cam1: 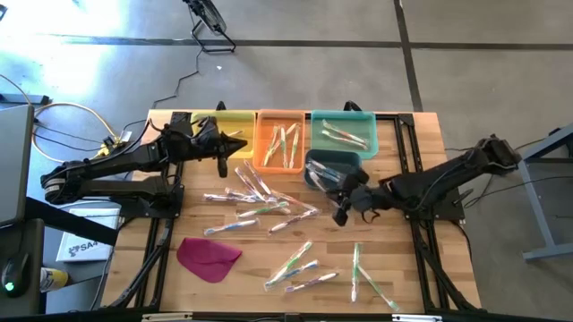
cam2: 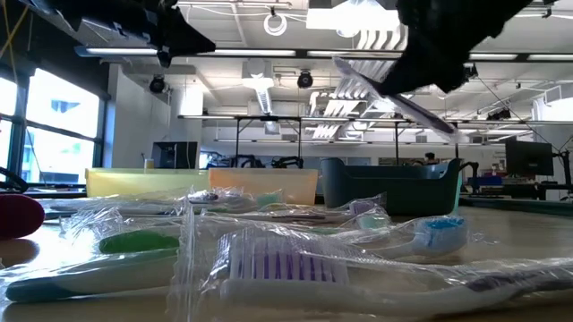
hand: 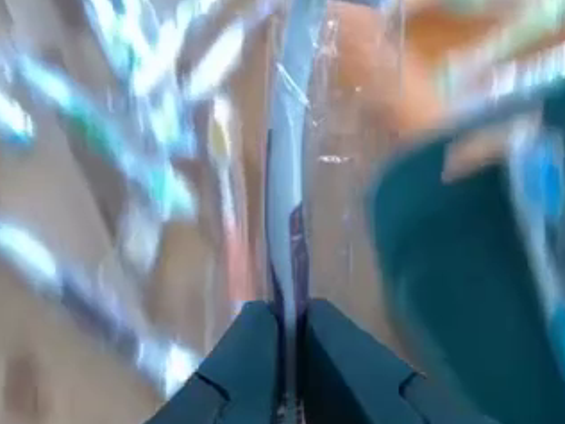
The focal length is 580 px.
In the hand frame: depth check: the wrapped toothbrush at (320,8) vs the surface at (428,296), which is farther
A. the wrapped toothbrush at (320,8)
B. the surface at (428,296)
B

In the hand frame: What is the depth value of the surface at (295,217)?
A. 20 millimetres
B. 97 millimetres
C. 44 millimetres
B

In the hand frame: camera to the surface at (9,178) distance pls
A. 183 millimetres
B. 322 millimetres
B

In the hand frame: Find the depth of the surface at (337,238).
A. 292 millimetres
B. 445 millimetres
A

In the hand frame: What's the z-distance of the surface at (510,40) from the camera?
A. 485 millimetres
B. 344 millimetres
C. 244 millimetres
B

